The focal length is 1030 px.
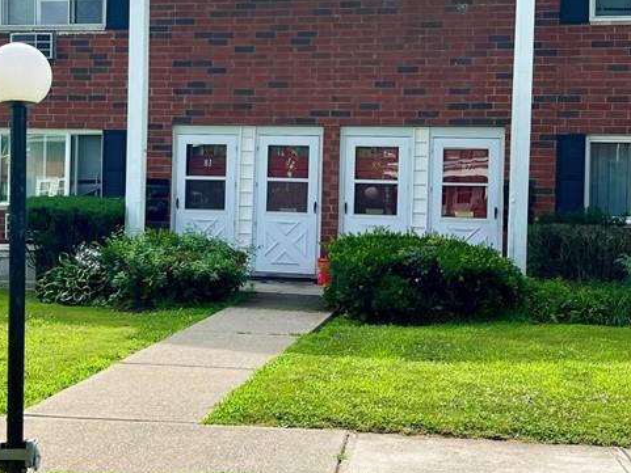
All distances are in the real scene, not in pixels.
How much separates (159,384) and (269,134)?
713 cm

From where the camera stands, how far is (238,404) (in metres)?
6.60

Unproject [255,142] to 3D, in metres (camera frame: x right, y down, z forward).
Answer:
(-0.83, -1.30, 14.03)

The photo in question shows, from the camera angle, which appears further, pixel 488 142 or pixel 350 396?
pixel 488 142

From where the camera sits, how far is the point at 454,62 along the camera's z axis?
44.5ft

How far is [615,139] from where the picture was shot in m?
13.3

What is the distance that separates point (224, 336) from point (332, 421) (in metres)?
3.41

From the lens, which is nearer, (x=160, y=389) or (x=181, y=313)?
(x=160, y=389)

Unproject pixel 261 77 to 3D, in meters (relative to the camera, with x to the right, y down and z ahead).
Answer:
(-0.74, -2.17, 13.96)

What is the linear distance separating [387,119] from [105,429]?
8.41 metres

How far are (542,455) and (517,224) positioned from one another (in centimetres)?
708

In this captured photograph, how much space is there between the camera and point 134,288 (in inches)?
444

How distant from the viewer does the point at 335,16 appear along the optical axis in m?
13.8

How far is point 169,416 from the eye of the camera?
21.0 ft

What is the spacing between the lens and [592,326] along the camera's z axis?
1028cm

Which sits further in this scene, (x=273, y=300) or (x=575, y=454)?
(x=273, y=300)

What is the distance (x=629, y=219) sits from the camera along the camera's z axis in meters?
13.3

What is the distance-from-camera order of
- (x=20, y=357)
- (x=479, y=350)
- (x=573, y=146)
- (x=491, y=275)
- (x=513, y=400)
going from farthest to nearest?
(x=573, y=146) → (x=491, y=275) → (x=479, y=350) → (x=513, y=400) → (x=20, y=357)

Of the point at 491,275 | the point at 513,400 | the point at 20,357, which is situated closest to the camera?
the point at 20,357

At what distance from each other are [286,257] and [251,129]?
1825 mm

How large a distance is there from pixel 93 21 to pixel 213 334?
6.54 meters

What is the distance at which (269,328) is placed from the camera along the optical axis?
9.94 m

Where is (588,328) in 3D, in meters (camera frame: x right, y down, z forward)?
(2.62, 0.88, 10.14)
